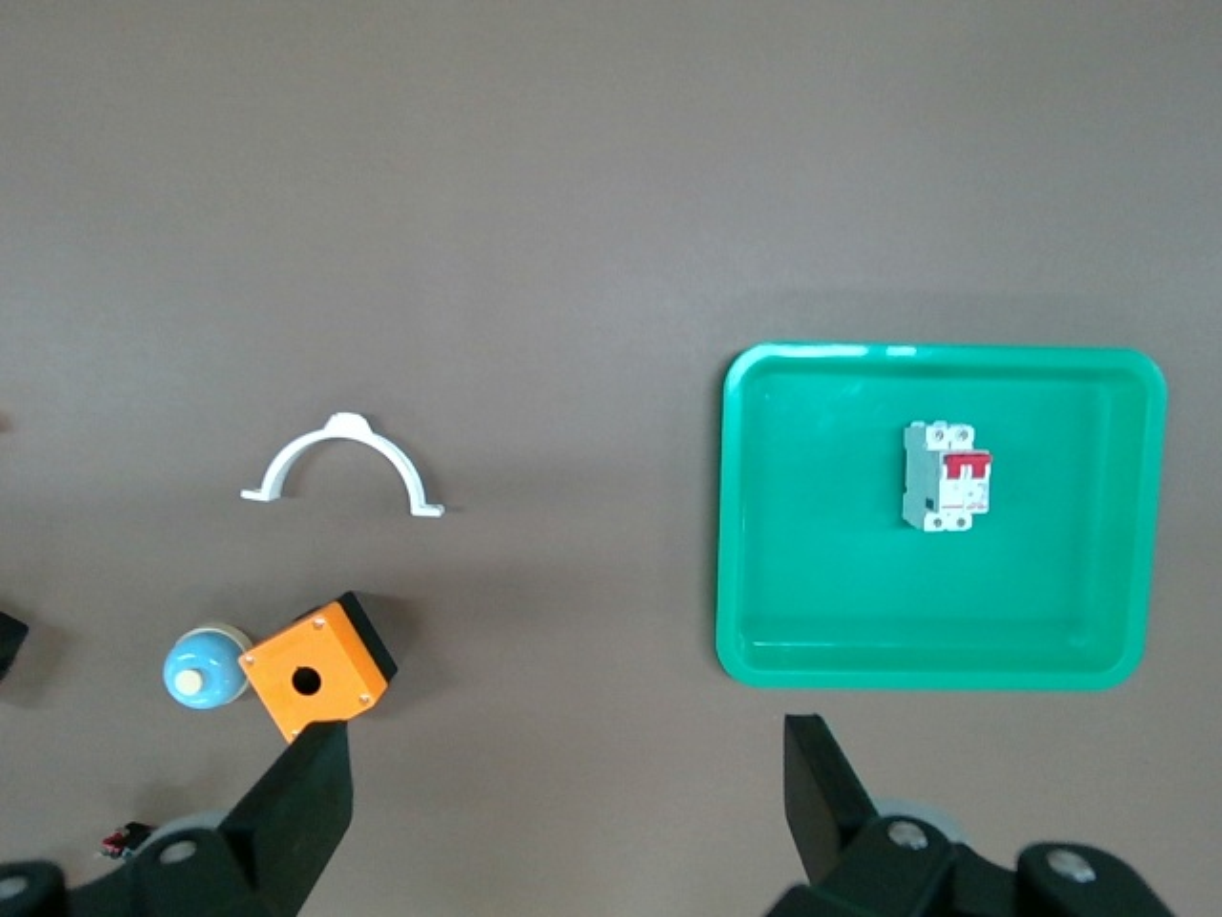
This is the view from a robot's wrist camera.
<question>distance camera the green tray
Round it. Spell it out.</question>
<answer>twenty-three inches</answer>
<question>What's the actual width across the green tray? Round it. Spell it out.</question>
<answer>thirteen inches</answer>
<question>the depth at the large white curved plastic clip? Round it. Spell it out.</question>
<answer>twenty-two inches</answer>
